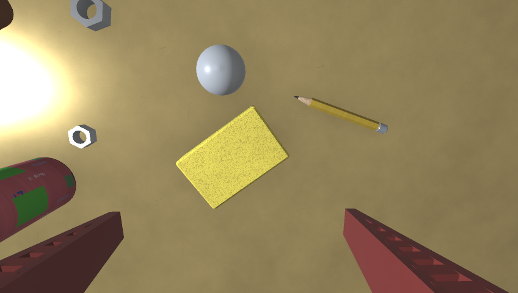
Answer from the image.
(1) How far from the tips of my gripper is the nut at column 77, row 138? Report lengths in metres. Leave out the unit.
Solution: 0.211
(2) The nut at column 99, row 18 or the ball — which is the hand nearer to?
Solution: ball
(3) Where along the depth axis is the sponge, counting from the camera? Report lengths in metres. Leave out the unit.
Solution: 0.214
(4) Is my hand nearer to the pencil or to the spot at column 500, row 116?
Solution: pencil
